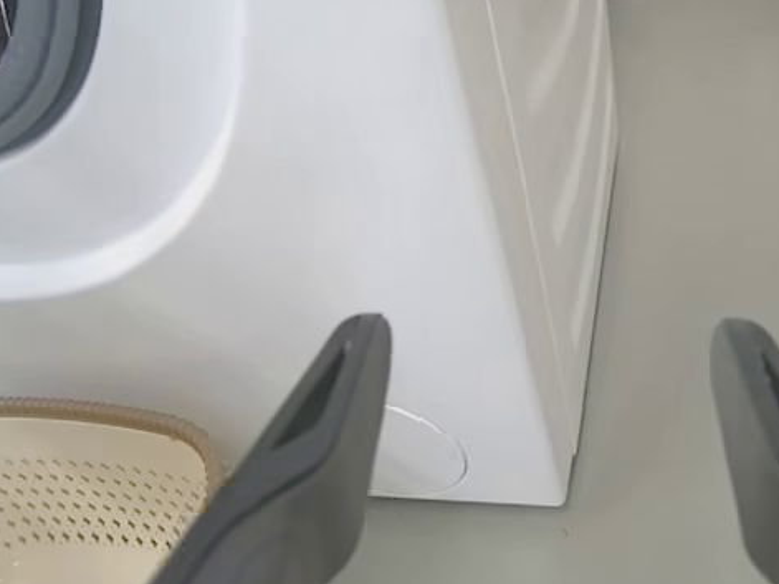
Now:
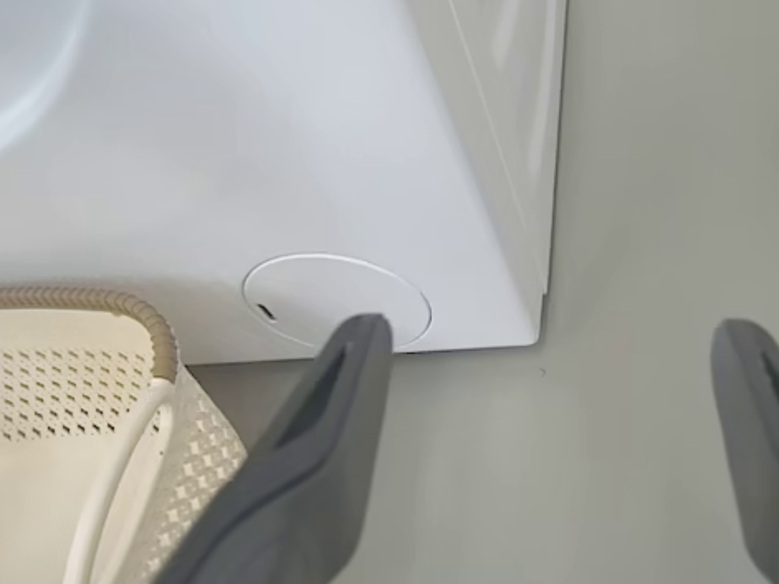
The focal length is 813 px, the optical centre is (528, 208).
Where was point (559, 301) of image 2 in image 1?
[586, 469]
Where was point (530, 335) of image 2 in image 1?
[556, 495]
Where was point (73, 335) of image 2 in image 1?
[127, 449]
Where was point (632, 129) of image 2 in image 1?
[668, 303]
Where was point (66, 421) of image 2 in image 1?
[98, 530]
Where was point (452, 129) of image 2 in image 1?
[514, 304]
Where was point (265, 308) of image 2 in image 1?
hidden
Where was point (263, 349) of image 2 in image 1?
hidden
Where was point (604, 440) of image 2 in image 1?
out of view
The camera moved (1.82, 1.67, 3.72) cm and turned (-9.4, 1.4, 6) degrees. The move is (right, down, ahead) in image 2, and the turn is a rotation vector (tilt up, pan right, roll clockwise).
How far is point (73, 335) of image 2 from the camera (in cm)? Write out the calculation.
In image 1: (127, 449)
Lens distortion: small
With the camera's turn undone = (127, 449) rotated by (9.4, -1.4, -6) degrees = (138, 352)
Parallax in x = 138 - 73 = 65 px
Pixels from centre = 138 - 528 = -390 px
Depth = (focal length * move right - pixels from centre * move ahead) / parallax = (813 * 1.82 - (-390) * 3.72) / 65 = (1479.66 - (-1450.8)) / 65 = 2930.46 / 65 = 45.1 cm
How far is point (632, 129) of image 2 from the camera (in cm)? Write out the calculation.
In image 1: (668, 303)
Lens distortion: small
With the camera's turn undone = (668, 303) rotated by (9.4, -1.4, -6) degrees = (649, 155)
Parallax in y = 155 - 129 = 26 px
Pixels from centre = 155 - 208 = -53 px
Depth = (focal length * move down - pixels from centre * move ahead) / parallax = (813 * 1.67 - (-53) * 3.72) / 26 = (1357.71 - (-197.16)) / 26 = 1554.87 / 26 = 59.8 cm
